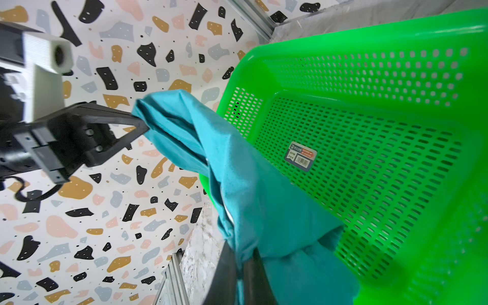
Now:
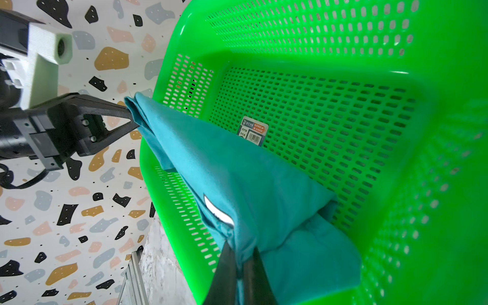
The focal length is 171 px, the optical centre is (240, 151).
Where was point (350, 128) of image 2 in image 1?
[398, 161]
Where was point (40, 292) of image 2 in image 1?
[102, 277]
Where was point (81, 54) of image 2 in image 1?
[159, 85]
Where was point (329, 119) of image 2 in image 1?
[378, 152]
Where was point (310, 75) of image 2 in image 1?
[358, 112]
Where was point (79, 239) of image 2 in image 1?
[135, 235]
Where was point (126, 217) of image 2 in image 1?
[172, 220]
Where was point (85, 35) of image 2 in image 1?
[163, 71]
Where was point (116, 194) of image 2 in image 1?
[167, 199]
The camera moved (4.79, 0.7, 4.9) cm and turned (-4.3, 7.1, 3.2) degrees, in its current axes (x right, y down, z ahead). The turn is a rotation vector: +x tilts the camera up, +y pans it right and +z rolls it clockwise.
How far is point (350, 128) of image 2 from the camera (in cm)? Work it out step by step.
Match in image 1: (398, 161)
Lens distortion: small
Corrected for the turn = (398, 161) rotated by (4.3, -7.1, -3.2) degrees = (363, 140)
Parallax in x = 363 - 350 = 13 px
Pixels from centre = 363 - 240 = 123 px
Depth = (focal length · move right - pixels from centre · move ahead) / parallax = (171 · 4.79 - 123 · 4.9) / 13 = (819.09 - 602.7) / 13 = 216.39 / 13 = 16.6 cm
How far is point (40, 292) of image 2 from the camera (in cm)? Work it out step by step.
Match in image 1: (102, 277)
Lens distortion: small, but non-square pixels can throw off triangulation
Estimated depth ≈ 41.3 cm
